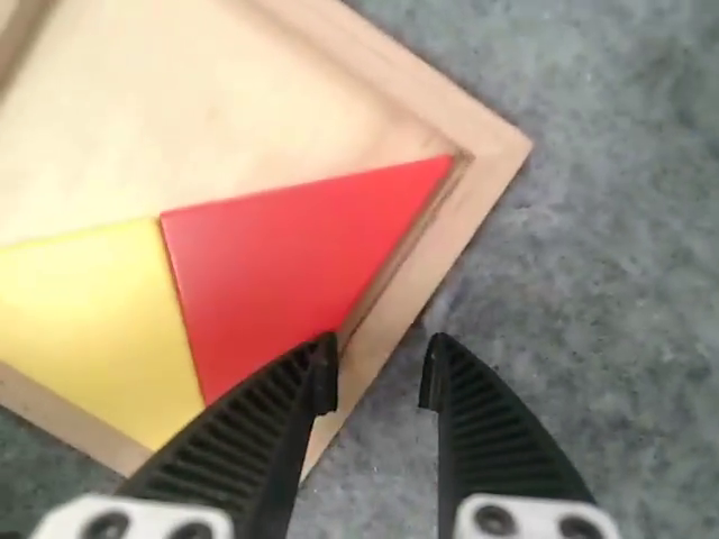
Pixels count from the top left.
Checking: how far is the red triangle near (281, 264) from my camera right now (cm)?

13.8

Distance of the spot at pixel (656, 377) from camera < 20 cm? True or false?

true

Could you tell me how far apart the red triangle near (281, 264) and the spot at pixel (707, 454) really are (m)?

0.128

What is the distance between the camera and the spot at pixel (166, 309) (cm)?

13.8

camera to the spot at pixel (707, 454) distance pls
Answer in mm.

140

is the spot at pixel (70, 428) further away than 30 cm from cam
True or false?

false

